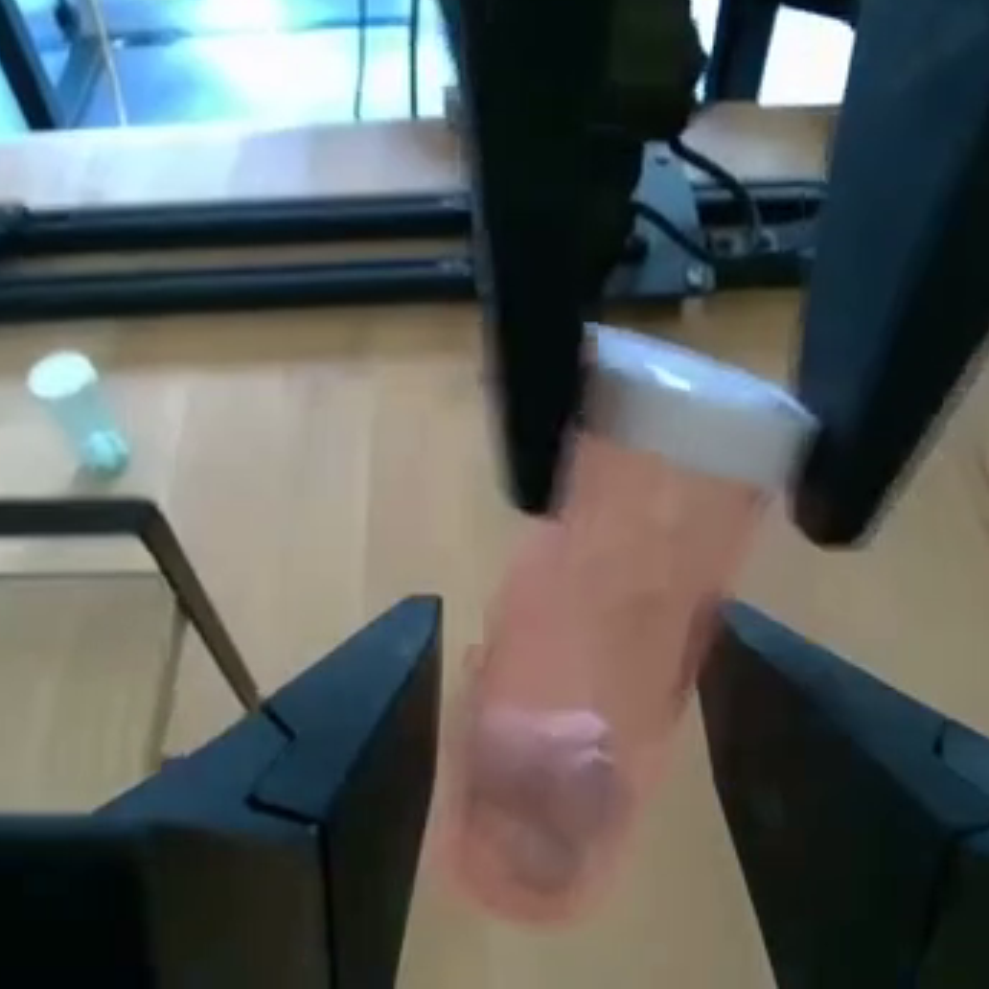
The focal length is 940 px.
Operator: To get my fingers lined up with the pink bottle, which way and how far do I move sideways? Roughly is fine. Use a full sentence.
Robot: Centering the tool tip on the pink bottle calls for a sideways translation of 11 millimeters to the right.
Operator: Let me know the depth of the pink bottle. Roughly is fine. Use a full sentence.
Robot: The pink bottle appears at a camera distance of 97 millimeters.
